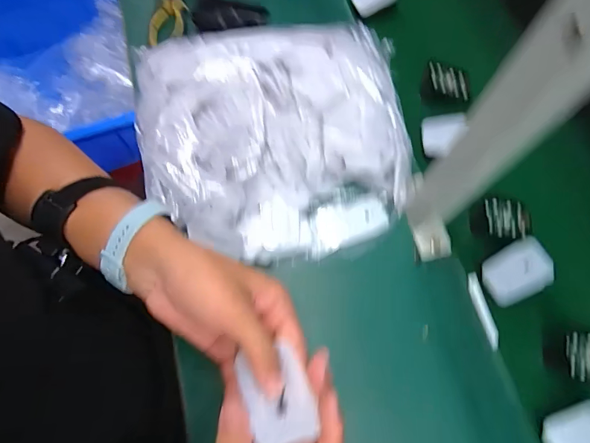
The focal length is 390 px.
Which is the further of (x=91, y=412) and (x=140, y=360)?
(x=140, y=360)

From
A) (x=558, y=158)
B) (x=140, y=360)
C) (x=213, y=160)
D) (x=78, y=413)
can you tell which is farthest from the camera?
(x=558, y=158)

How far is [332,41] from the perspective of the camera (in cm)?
51.3

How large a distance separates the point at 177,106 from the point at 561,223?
0.66 meters

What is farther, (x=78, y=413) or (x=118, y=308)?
(x=118, y=308)

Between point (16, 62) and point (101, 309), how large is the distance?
30.20 inches

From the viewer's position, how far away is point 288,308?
0.29 meters

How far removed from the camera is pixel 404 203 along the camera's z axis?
471mm

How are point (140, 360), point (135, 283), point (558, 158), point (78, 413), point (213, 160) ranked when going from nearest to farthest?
point (135, 283) < point (78, 413) < point (140, 360) < point (213, 160) < point (558, 158)

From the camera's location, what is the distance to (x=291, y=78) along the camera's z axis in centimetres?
48.0

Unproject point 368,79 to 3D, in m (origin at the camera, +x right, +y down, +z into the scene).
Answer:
(0.089, -0.171, 0.473)

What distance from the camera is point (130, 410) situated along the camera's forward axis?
0.39 m

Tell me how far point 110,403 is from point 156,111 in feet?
1.11

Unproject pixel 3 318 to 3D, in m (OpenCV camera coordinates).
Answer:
(-0.291, 0.097, 0.392)

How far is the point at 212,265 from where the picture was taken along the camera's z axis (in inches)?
10.93

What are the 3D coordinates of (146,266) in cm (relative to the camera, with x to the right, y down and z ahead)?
(-10.8, 3.2, 28.4)

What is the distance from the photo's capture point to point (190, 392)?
40.9 cm

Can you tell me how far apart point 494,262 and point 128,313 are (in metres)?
0.42

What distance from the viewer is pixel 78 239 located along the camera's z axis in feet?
1.04

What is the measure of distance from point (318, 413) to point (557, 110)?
10.35 inches

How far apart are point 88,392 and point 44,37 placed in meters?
0.85

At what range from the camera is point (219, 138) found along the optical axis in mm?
463
